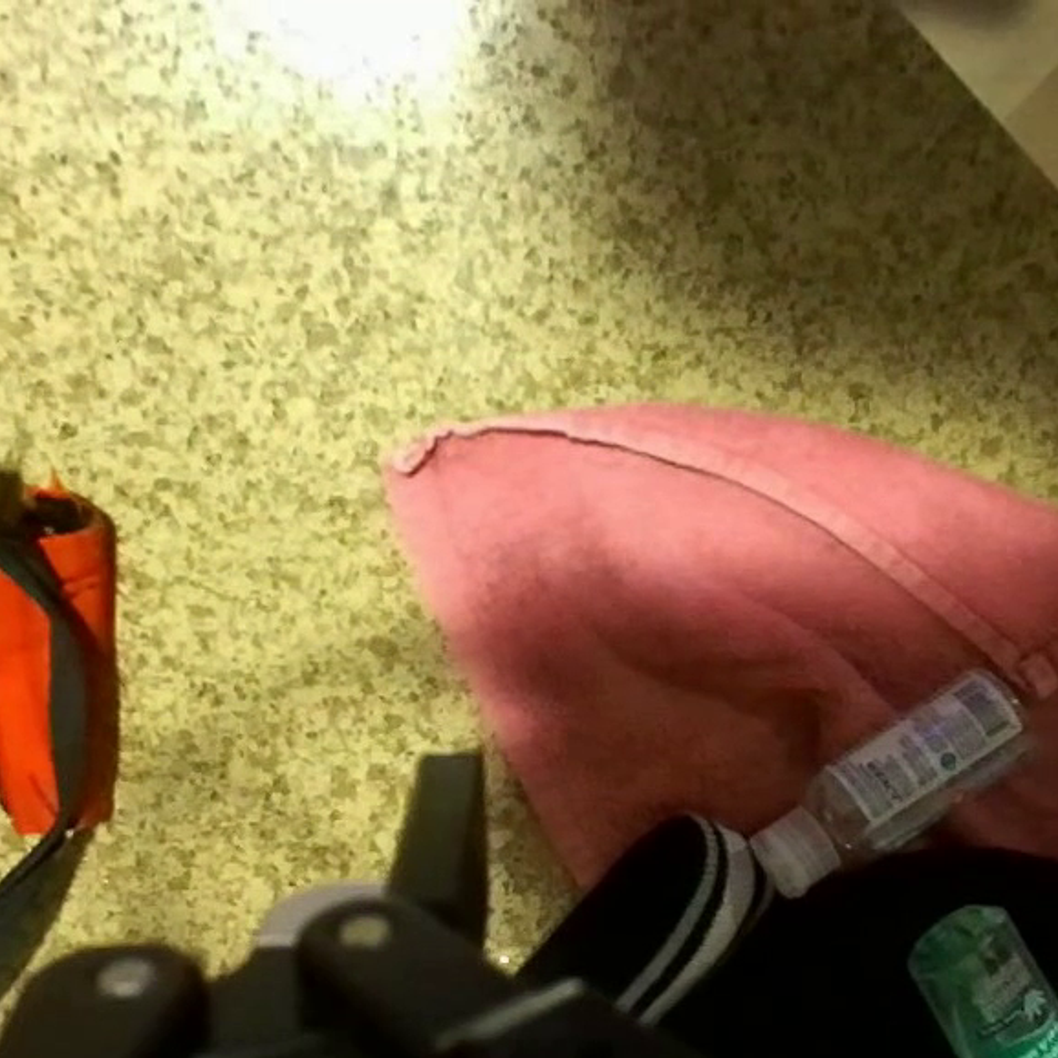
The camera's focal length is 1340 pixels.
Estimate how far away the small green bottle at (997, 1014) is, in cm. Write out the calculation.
True size ≈ 3.8 cm
Endpoints: (951, 1042), (1048, 984)
Size in pixels = √((1048 - 951)² + (1042 - 984)²) = 113 px
Depth = focal length · true size / size in pixels = 1340 · 3.8 / 113 = 45.1 cm
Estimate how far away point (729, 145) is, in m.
0.405
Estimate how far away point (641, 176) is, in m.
0.406
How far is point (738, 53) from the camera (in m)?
0.398
